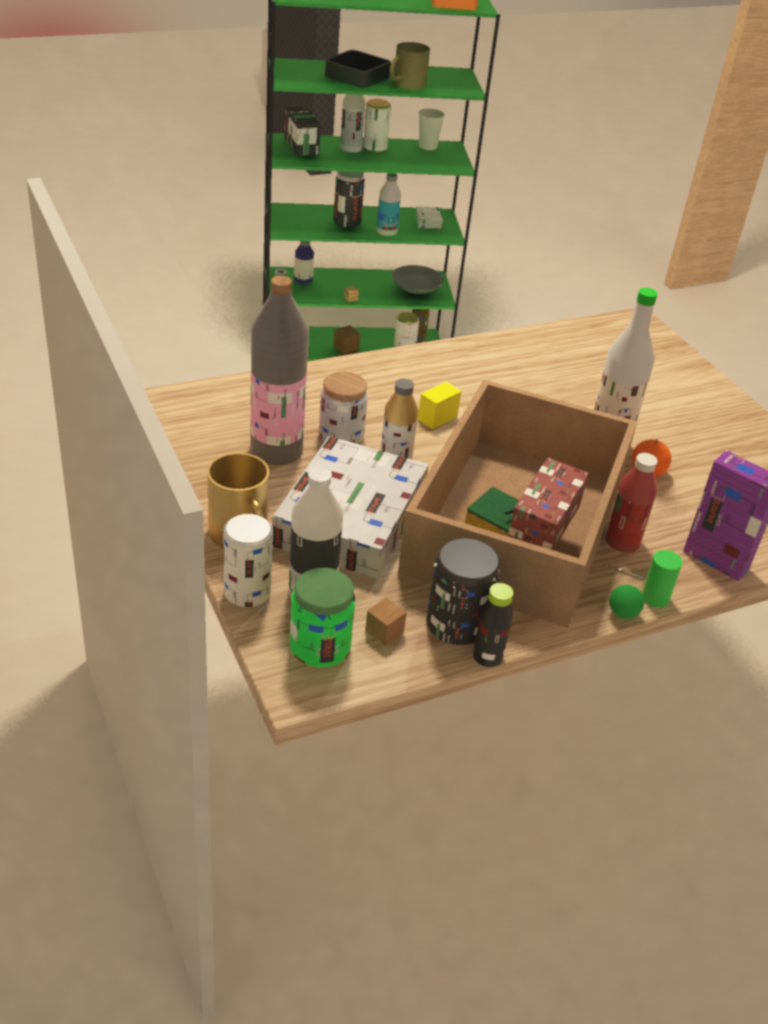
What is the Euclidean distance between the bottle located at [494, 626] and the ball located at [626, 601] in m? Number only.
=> 0.23
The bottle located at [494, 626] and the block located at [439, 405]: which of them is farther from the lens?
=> block
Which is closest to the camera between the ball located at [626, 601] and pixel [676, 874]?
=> ball located at [626, 601]
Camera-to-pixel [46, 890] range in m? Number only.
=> 1.92
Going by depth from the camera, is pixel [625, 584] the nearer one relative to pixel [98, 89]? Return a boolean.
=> true
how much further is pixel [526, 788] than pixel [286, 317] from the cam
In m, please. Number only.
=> 0.50
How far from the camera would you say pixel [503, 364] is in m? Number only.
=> 2.12
